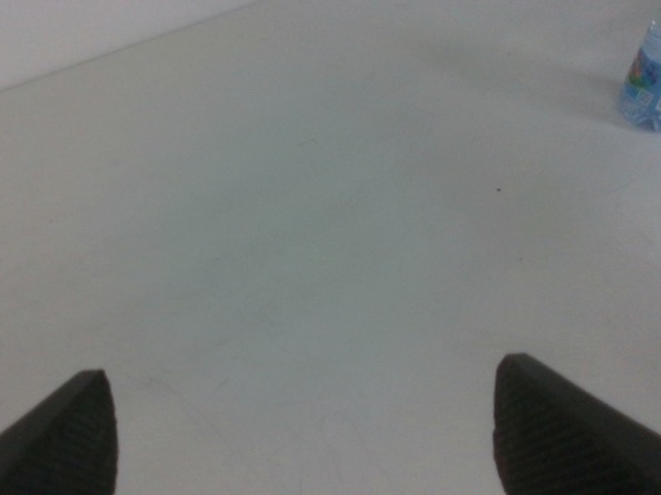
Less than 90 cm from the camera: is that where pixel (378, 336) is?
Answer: Yep.
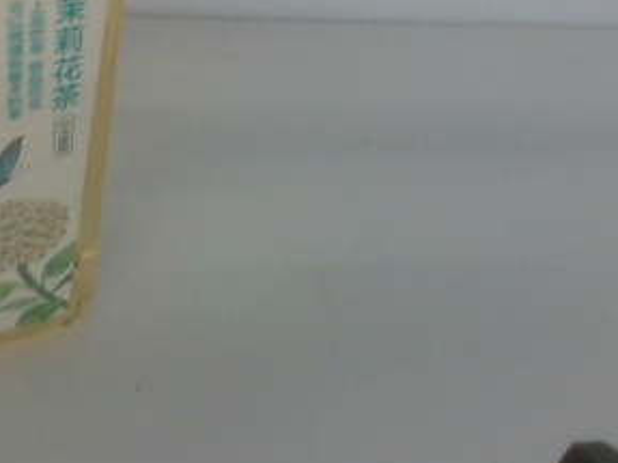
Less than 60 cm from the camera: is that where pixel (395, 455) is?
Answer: Yep.
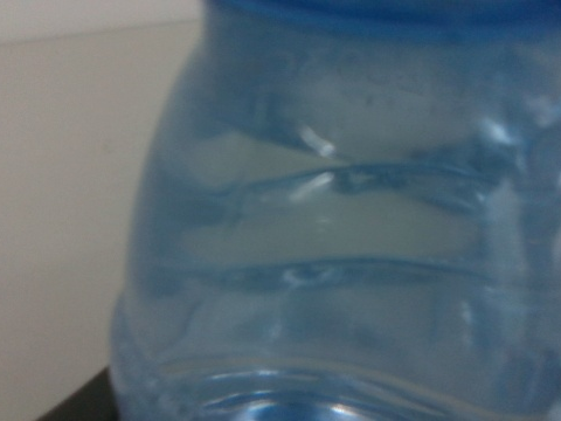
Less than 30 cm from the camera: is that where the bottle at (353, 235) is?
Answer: Yep.
